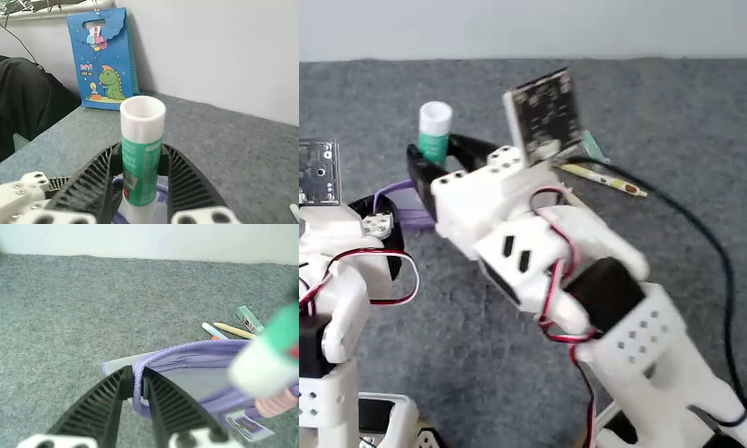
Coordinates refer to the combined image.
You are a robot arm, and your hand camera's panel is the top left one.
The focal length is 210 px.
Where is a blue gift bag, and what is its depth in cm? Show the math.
Pixel: (106, 56)
Opposite edges: (96, 10), (114, 109)
Size in the image = √((114 − 96)² + (109 − 10)²) = 101 px
Actual size ≈ 26.8 cm
Depth = focal length × actual size / size in the image = 210 × 26.8 / 101 = 55.7 cm
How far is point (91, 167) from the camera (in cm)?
10.5
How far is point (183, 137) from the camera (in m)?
0.467
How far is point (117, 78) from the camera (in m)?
0.580
